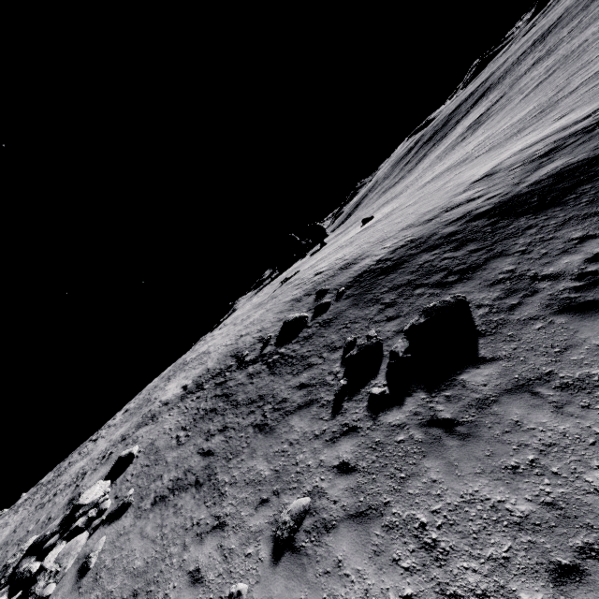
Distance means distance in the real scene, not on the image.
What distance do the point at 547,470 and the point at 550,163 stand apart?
14.1m

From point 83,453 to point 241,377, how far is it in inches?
753

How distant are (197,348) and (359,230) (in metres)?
22.9

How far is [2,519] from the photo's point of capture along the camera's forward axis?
21.9 metres

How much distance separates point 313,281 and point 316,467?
49.9 feet

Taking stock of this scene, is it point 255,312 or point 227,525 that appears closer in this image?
point 227,525

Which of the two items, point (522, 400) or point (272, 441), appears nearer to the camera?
point (522, 400)

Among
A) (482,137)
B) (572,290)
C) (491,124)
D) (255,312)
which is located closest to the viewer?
(572,290)

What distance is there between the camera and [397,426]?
23.5ft

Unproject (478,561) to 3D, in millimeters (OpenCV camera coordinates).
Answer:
(2616, 3818, 4371)

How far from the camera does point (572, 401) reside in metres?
5.37

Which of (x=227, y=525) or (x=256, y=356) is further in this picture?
(x=256, y=356)

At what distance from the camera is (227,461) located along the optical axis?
983 cm

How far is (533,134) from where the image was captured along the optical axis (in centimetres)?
1845

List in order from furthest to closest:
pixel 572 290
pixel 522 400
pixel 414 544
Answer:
pixel 572 290 → pixel 522 400 → pixel 414 544

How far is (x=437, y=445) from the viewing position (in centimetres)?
620

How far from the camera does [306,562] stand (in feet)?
18.9

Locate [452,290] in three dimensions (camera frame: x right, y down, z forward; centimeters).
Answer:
(525, -30, 1027)

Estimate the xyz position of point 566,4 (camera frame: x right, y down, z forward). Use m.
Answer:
(56.04, -61.93, 62.81)

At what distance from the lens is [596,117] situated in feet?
45.1

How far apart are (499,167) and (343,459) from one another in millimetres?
18512

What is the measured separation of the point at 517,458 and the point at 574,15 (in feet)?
242

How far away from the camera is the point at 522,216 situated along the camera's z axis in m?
11.3
